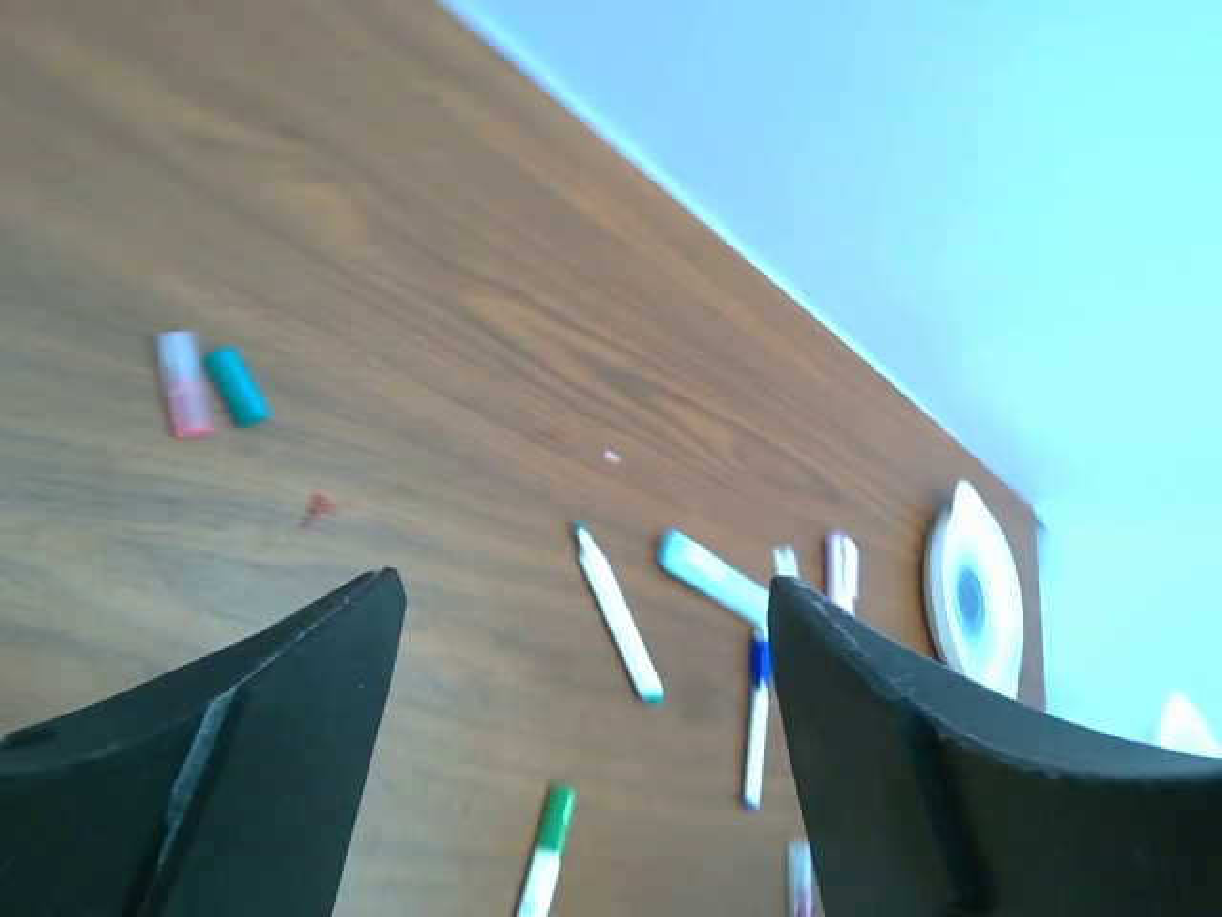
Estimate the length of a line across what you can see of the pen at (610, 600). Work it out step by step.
Physical size ~ 11.1 cm
Endpoints: (576, 522), (655, 703)
Size in the image = sqrt((655 - 576)**2 + (703 - 522)**2) = 197 px
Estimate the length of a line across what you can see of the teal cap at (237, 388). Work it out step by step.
Physical size ~ 3.1 cm
Endpoints: (219, 351), (255, 422)
Size in the image = sqrt((255 - 219)**2 + (422 - 351)**2) = 80 px
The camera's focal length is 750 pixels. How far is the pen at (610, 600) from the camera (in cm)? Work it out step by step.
Depth = focal length * physical size / size in the image = 750 * 11.1 / 197 = 42.3 cm
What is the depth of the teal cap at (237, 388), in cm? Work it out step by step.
Depth = focal length * physical size / size in the image = 750 * 3.1 / 80 = 29.1 cm
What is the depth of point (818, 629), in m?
0.11
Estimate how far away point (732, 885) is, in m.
0.44
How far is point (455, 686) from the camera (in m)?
0.34
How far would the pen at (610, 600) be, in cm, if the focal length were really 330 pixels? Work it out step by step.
Depth = focal length * physical size / size in the image = 330 * 11.1 / 197 = 18.6 cm
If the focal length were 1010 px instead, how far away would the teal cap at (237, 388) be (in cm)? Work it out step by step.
Depth = focal length * physical size / size in the image = 1010 * 3.1 / 80 = 39.1 cm
